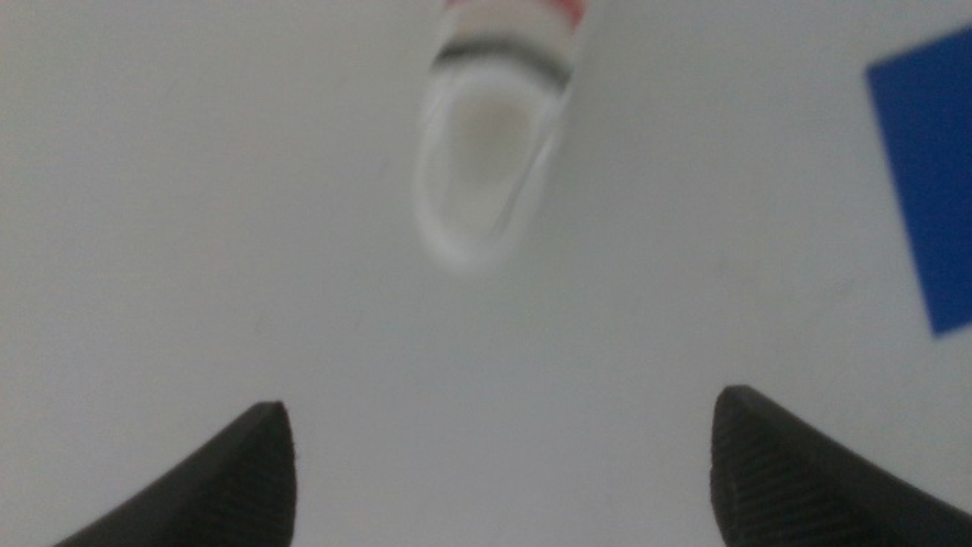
1. How big is the gap between the gripper tips and the shoe at (494, 152)?
15 cm.
